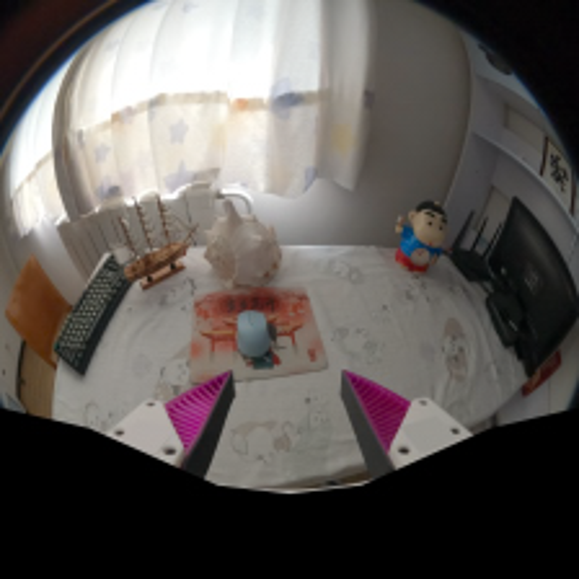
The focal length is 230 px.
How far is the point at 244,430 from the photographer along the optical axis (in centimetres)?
31.9

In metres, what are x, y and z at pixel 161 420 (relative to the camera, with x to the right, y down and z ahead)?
(-0.060, 0.062, 0.079)

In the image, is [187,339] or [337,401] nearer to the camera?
[337,401]

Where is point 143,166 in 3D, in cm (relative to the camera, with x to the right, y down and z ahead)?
(-48.8, -40.6, 54.8)

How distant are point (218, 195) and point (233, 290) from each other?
15.08 inches

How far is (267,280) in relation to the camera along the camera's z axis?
1.769ft

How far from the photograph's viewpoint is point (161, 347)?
0.396 metres

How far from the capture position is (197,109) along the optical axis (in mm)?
471

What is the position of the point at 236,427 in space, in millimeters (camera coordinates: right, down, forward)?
(-89, 234, 320)

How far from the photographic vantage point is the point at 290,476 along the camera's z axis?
269 mm

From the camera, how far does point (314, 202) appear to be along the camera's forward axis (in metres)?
0.783

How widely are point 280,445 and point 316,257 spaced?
0.476 meters

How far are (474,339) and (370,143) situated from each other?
0.696m

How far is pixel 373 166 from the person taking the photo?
675 millimetres

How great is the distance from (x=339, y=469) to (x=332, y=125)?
2.852 ft

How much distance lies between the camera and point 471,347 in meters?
0.447

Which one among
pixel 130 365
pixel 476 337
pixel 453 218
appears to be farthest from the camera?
pixel 453 218

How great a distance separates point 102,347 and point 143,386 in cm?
15.8

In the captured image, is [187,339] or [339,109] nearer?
[187,339]

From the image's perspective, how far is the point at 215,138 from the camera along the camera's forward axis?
1.887ft

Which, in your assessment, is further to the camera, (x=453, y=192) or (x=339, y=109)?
(x=453, y=192)

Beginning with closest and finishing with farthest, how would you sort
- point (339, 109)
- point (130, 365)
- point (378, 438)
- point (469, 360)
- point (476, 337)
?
point (378, 438), point (130, 365), point (469, 360), point (476, 337), point (339, 109)

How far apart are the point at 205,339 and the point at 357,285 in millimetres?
386
